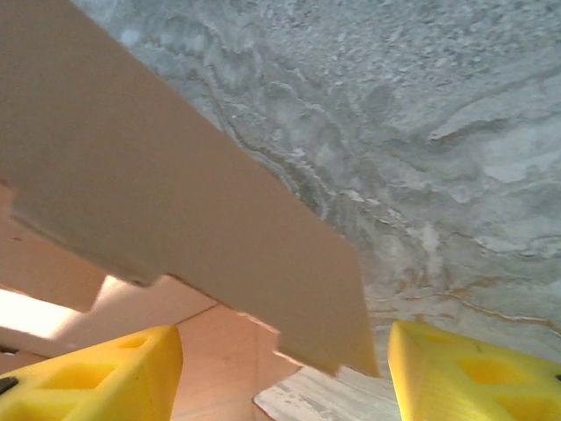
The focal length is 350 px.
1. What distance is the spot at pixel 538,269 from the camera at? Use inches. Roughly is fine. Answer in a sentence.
The spot at pixel 538,269 appears at a camera distance of 4 in.
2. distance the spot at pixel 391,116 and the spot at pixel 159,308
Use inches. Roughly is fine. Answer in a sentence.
As the crow flies, the spot at pixel 391,116 to the spot at pixel 159,308 is 5 in.
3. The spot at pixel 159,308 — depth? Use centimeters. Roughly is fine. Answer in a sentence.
Seen from the camera, the spot at pixel 159,308 lies at a depth of 14 cm.
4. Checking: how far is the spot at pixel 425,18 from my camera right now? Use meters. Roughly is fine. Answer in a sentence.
In this image, the depth of the spot at pixel 425,18 is roughly 0.11 m.
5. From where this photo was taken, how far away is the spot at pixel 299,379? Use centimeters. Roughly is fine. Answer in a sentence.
The depth of the spot at pixel 299,379 is 15 cm.
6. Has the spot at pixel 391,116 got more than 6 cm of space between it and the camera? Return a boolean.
True
